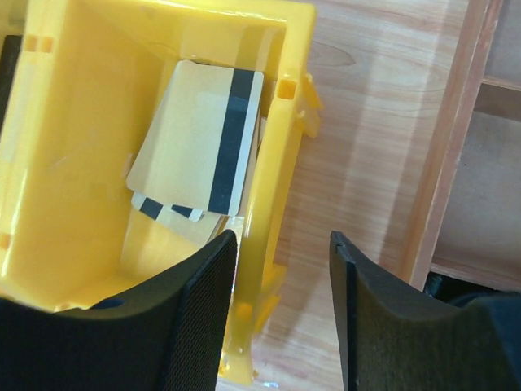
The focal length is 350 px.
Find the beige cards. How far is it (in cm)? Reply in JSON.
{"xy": [199, 147], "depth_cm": 20.6}
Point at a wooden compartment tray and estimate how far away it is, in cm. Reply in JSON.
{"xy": [452, 147], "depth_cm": 15.7}
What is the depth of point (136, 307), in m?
0.069
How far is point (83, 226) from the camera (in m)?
0.190
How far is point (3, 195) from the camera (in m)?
0.155
